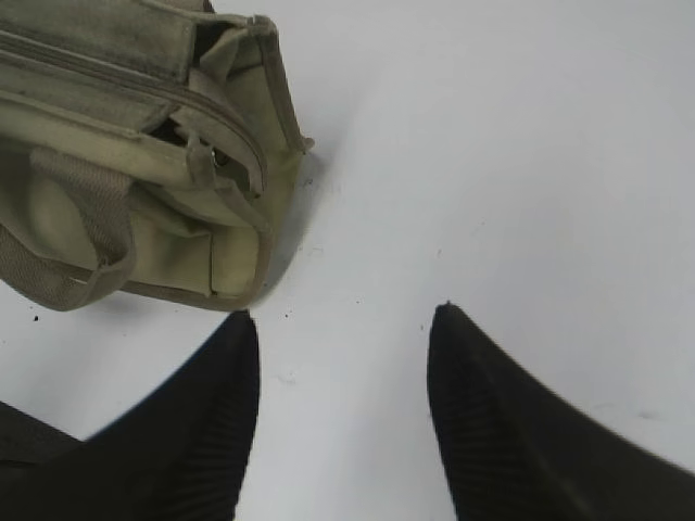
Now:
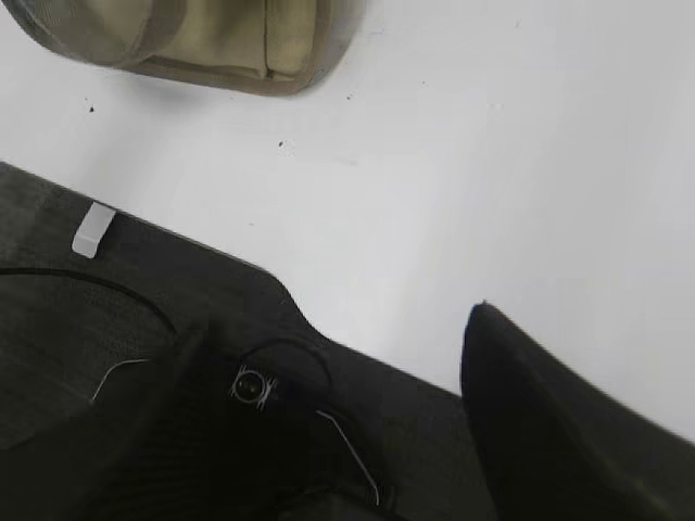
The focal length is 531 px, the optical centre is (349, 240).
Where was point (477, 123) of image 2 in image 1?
[407, 344]
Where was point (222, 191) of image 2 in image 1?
hidden
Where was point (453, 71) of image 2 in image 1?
[385, 291]
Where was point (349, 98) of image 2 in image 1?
[290, 314]
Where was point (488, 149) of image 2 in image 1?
[418, 371]
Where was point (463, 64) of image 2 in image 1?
[394, 285]
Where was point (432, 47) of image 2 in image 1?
[367, 267]
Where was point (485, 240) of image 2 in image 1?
[417, 468]
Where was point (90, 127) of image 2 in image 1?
[34, 338]
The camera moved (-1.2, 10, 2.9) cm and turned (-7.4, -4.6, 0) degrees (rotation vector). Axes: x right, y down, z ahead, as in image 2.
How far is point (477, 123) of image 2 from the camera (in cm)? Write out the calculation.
Match in image 1: (407, 344)
Lens distortion: small
Without the rotation = (407, 344) rotated by (7.4, 4.6, 0) degrees = (449, 275)
Disparity in y = 275 − 123 = 152 px
Pixels from centre = 275 − 240 = 35 px
Depth = (focal length × move down − pixels from centre × move ahead) ÷ disparity = (531 × 10 − 35 × 2.9) ÷ 152 = (5310 − 101.5) ÷ 152 = 5208.5 ÷ 152 = 34.3 cm
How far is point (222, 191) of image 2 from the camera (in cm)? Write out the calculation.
Match in image 1: hidden, so can't triangulate
Estimated depth ≈ 35.7 cm
